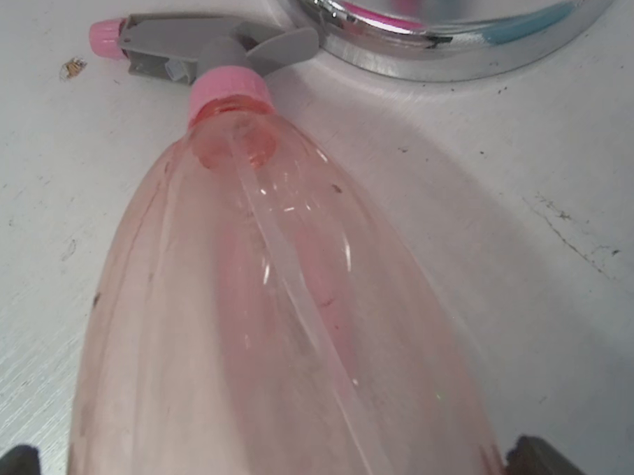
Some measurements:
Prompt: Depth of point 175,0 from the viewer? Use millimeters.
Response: Somewhere near 188 millimeters.

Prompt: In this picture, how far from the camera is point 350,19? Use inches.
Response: Depth: 6 inches.

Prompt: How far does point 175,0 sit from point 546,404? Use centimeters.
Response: roughly 19 centimeters

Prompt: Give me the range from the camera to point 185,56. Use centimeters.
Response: Its depth is about 16 centimeters.

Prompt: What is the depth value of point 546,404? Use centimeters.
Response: The depth is 16 centimeters.

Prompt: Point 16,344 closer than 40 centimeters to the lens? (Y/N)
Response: Y

